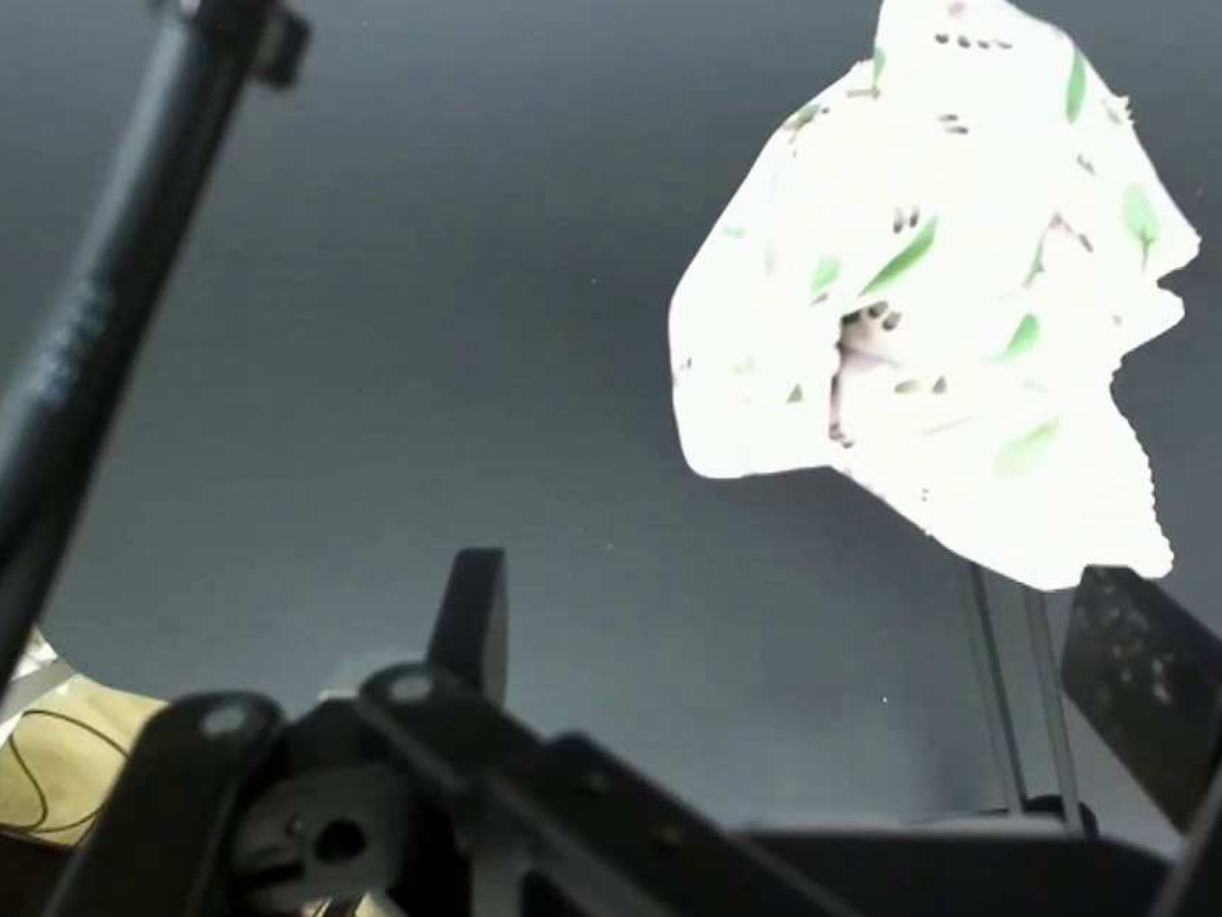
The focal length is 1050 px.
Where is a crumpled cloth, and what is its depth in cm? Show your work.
Location: (932, 283)
Endpoints: (896, 510), (1059, 30)
Apparent size = √((1059 − 896)² + (510 − 30)²) = 507 px
True size ≈ 10.2 cm
Distance from the camera = focal length × true size / apparent size = 1050 × 10.2 / 507 = 21.1 cm
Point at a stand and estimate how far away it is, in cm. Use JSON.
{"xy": [1019, 712], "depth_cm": 55.0}
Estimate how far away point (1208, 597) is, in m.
0.493
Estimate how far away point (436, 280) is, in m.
0.514
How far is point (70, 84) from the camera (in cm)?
51.7
